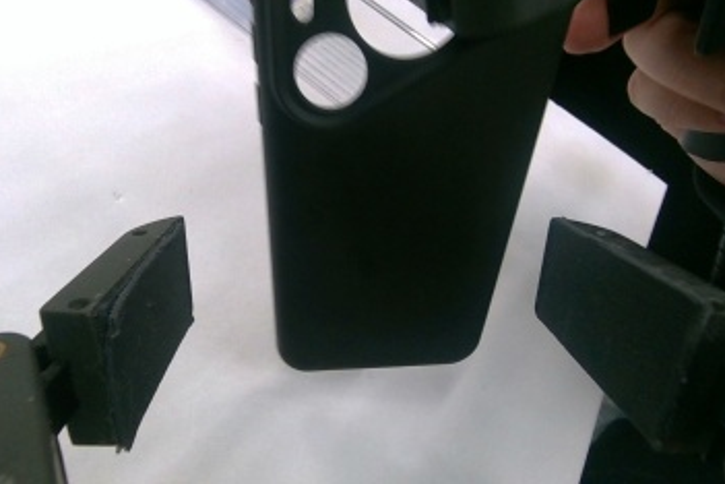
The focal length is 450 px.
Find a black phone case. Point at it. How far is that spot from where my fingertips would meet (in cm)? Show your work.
Where the fingertips would meet: pixel (358, 244), depth ≈ 11.2 cm
Black phone case: pixel (399, 168), depth ≈ 12.1 cm
Ahead = object depth - fingertip depth = 12.1 - 11.2 = 0.9 cm
Right of the fingertips ≈ 1.2 cm
Down from the fingertips ≈ -2.0 cm
Distance = √(ahead² + right² + down²) = √(0.9² + 1.2² + (-2.0)²) = 2.5 cm
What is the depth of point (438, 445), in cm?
19.6
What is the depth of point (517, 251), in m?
0.29
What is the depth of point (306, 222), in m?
0.13
